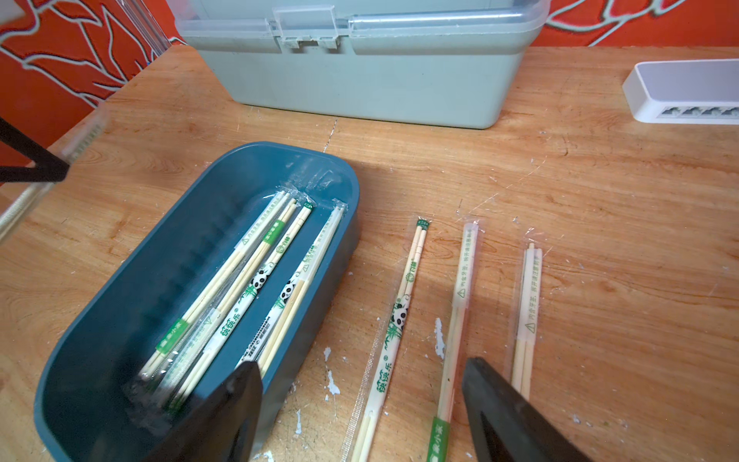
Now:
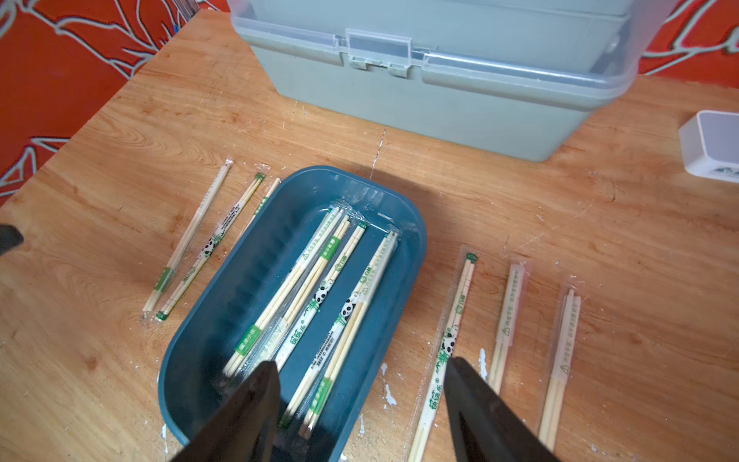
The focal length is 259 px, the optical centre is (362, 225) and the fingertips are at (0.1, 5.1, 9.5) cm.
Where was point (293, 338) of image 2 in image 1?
[225, 328]
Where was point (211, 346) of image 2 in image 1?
[129, 346]
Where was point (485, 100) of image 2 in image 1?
[416, 62]
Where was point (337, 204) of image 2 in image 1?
[282, 188]
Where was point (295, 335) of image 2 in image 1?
[226, 325]
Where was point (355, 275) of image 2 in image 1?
[298, 255]
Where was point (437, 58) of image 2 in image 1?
[361, 23]
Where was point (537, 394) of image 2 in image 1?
[503, 362]
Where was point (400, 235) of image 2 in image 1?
[345, 208]
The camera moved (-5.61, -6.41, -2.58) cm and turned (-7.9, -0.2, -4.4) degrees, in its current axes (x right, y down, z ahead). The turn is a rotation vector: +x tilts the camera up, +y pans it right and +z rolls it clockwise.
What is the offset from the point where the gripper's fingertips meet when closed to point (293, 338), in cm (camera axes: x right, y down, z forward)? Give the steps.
In image 1: (225, 328)
Lens distortion: small
Without the rotation = (225, 328) rotated by (7.9, 0.2, 4.4) degrees = (226, 278)
Disparity in x = 226 - 293 = -67 px
Pixels from centre = 226 - 362 = -136 px
Depth = (focal length · move right - pixels from centre · move ahead) / disparity = (259 · (-5.61) - (-136) · (-2.58)) / (-67) = (-1452.99 - 350.88) / (-67) = -1803.87 / (-67) = 26.9 cm
Right of the camera ≈ -7.1 cm
Down from the camera ≈ 10.9 cm
From the fingertips = (right, down, depth) - fingertips = (-7.1, 10.9, 26.9) - (0.1, 5.1, 9.5) = (-7.2, 5.8, 17.4) cm
Between the fingers? no
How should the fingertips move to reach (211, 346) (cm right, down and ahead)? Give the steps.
In image 1: (129, 346)
Lens distortion: small
Without the rotation = (129, 346) rotated by (7.9, 0.2, 4.4) degrees = (135, 288)
Disparity in x = 135 - 211 = -76 px
Pixels from centre = 135 - 362 = -227 px
Depth = (focal length · move right - pixels from centre · move ahead) / disparity = (259 · (-5.61) - (-227) · (-2.58)) / (-76) = (-1452.99 - 585.66) / (-76) = -2038.65 / (-76) = 26.8 cm
Right of the camera ≈ -15.6 cm
Down from the camera ≈ 11.7 cm
From the fingertips = (right, down, depth) - fingertips = (-15.6, 11.7, 26.8) - (0.1, 5.1, 9.5) = (-15.7, 6.6, 17.3) cm
Between the fingers? no
